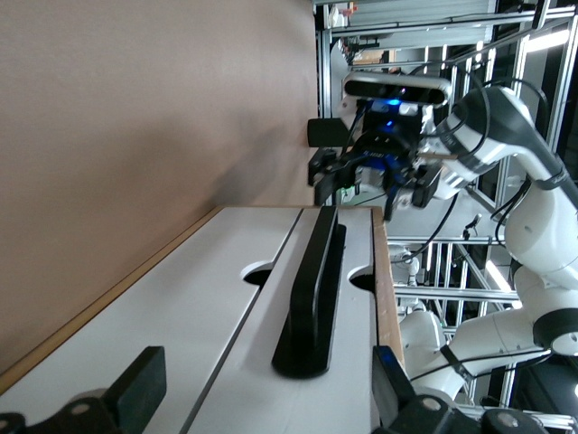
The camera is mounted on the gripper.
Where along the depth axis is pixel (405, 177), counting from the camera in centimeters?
42.4
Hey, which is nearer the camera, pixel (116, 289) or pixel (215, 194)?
pixel (116, 289)
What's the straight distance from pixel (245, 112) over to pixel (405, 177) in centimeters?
27.7
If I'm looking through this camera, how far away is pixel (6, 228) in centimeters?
18.3
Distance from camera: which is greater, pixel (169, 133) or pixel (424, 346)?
pixel (424, 346)
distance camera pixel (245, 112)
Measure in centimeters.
55.5
